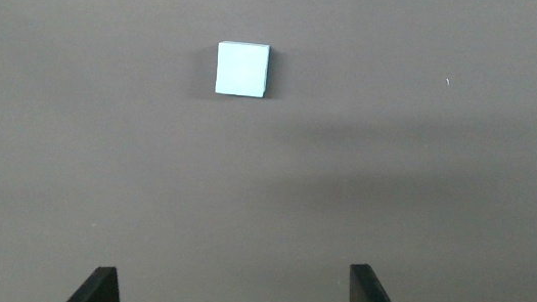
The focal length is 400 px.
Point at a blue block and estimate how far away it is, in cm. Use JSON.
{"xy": [242, 62], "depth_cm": 46.2}
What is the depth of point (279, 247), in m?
0.601
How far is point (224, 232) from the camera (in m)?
0.599
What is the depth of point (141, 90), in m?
0.544
